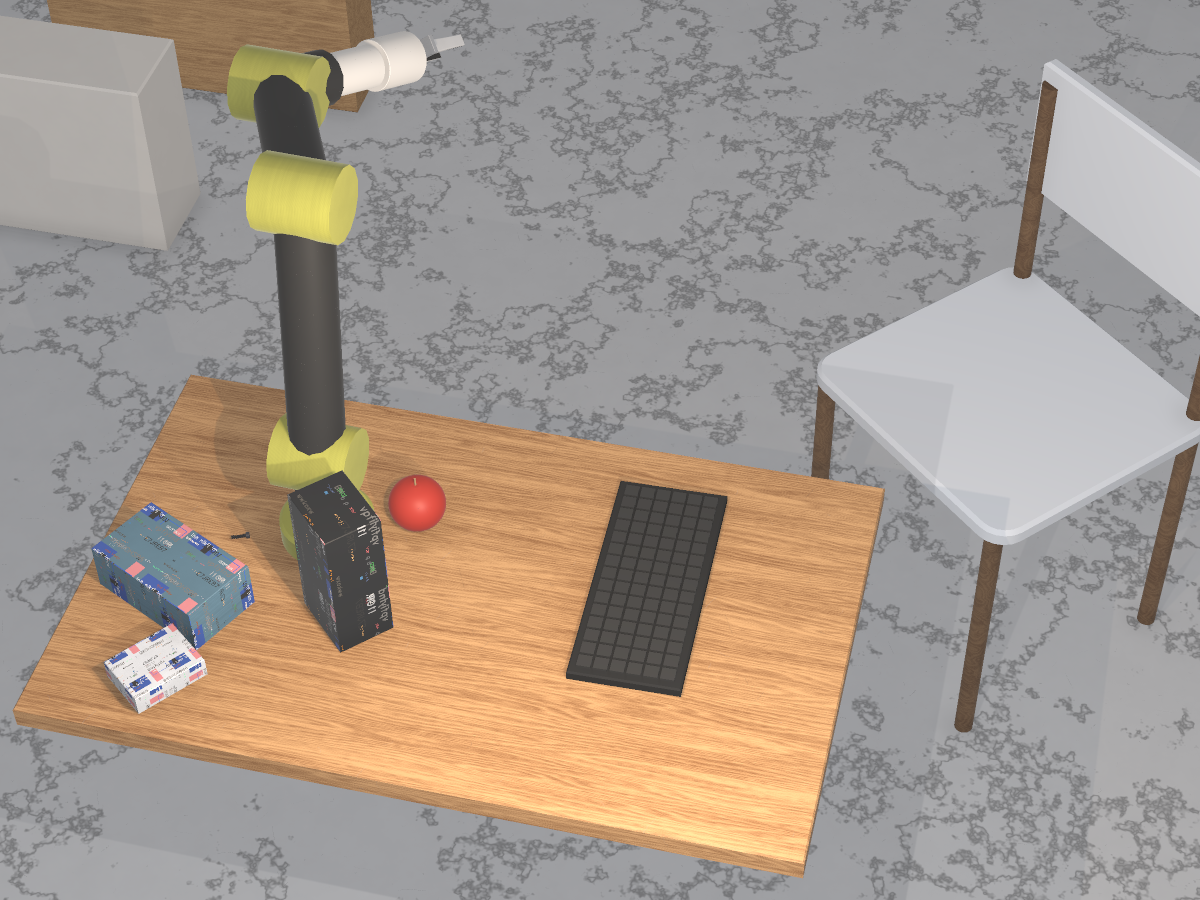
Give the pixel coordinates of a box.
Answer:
[155,668]

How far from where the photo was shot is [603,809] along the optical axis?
2429mm

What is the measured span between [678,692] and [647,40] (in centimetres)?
252.4

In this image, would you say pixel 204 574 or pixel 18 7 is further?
pixel 18 7

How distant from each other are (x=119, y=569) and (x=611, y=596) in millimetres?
559

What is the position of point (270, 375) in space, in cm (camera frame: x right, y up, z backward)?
(-58.8, 13.3, -409.1)

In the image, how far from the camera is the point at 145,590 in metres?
2.583

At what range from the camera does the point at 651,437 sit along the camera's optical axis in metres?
3.970

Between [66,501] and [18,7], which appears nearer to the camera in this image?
[66,501]

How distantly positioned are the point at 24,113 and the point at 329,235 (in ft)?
6.512

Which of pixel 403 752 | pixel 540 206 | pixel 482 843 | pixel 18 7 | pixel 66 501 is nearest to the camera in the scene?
pixel 403 752

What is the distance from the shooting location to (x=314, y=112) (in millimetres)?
2539

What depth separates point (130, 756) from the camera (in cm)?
350.4

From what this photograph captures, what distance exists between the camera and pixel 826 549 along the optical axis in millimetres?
2684

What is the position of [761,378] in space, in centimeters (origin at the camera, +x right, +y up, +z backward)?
(28.7, 12.7, -407.0)

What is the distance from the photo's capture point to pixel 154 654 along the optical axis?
8.369 feet

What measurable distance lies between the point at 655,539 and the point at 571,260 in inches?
66.62

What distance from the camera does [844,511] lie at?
272.6 centimetres
